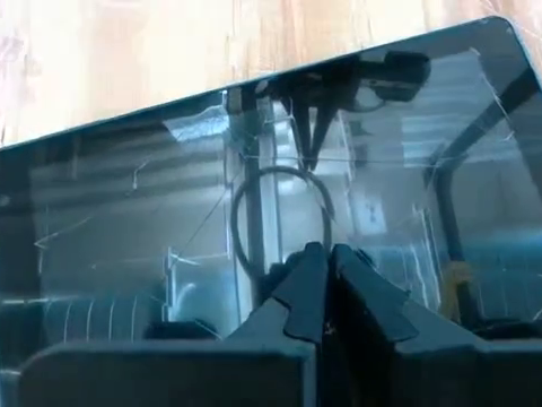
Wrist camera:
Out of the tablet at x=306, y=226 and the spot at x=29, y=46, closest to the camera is the tablet at x=306, y=226.
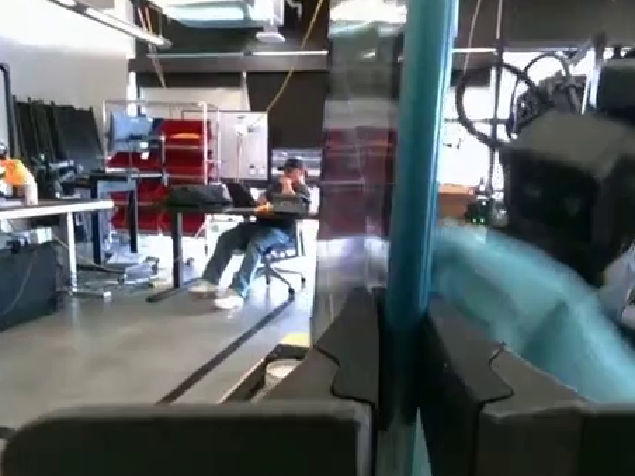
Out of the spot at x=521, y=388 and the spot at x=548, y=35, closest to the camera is the spot at x=521, y=388.
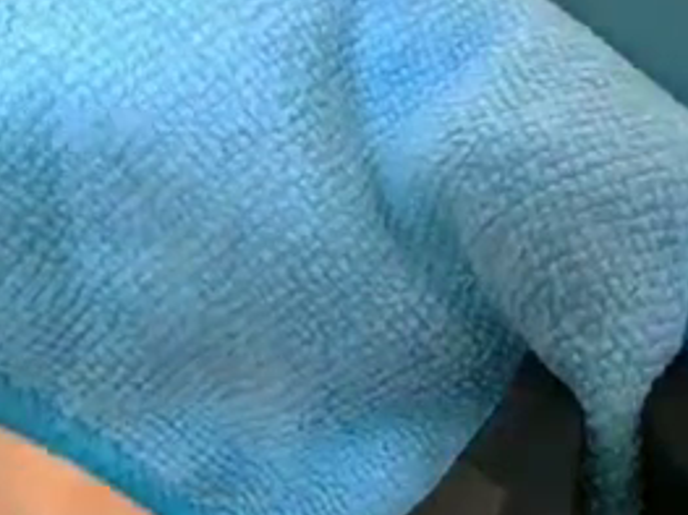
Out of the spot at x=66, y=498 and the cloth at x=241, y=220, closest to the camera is the cloth at x=241, y=220.
